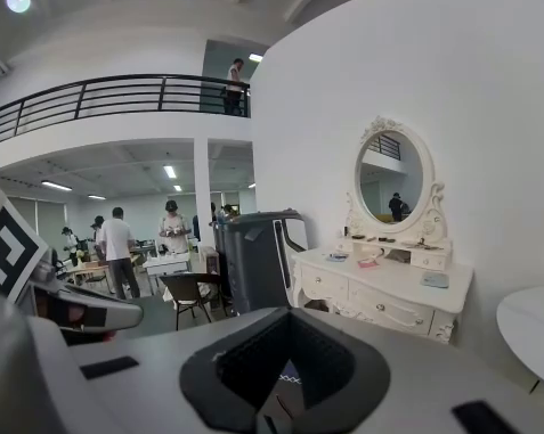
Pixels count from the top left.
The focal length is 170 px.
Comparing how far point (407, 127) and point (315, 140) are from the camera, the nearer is point (407, 127).
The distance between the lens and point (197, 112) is 2.7 metres.
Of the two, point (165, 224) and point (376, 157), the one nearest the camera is point (376, 157).
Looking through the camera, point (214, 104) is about 2.8 metres away.
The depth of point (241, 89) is 3.0 metres.
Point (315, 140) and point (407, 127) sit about 0.8 metres from each other.
